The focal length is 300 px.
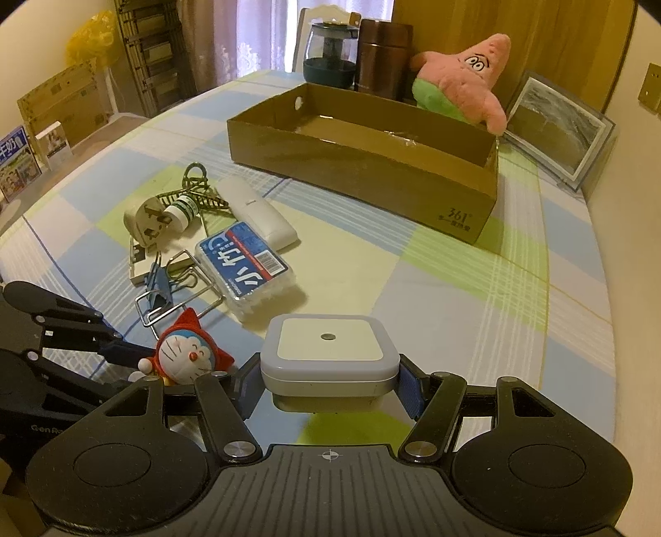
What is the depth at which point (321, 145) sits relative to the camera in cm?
31.3

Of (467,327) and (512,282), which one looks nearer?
(467,327)

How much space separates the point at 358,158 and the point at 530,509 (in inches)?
12.64

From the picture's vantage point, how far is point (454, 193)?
0.933 ft

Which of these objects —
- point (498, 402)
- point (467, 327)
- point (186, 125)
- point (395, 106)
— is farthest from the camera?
point (186, 125)

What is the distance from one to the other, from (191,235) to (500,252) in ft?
1.134

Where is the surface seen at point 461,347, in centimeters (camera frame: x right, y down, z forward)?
(11.2, 5.2, 24.3)

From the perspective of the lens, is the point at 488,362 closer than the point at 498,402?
No

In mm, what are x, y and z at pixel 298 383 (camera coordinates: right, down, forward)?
(-12, 36, 110)

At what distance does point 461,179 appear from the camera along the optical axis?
0.404 meters

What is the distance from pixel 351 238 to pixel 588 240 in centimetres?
38.8

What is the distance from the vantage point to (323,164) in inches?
13.09

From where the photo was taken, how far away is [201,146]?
1.374 feet

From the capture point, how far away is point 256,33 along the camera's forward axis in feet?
4.278

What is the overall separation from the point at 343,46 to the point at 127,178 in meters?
0.510

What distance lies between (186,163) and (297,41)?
1278 millimetres

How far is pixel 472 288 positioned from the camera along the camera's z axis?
0.283 meters

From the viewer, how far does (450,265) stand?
0.980 ft

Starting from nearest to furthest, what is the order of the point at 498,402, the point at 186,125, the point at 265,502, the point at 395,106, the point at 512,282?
1. the point at 265,502
2. the point at 498,402
3. the point at 512,282
4. the point at 395,106
5. the point at 186,125

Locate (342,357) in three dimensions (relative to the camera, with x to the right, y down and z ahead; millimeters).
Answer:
(5, 27, 115)

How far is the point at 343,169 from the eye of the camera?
1.066 ft

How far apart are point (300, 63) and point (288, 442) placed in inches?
62.54

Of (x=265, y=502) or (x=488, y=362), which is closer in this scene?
(x=265, y=502)
